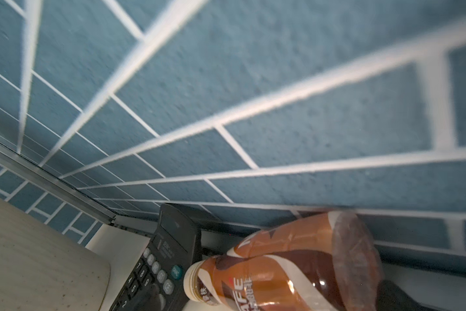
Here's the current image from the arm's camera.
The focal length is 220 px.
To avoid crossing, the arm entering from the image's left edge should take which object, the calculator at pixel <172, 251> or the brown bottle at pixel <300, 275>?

the calculator

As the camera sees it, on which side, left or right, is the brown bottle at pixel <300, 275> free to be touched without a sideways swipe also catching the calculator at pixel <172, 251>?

right

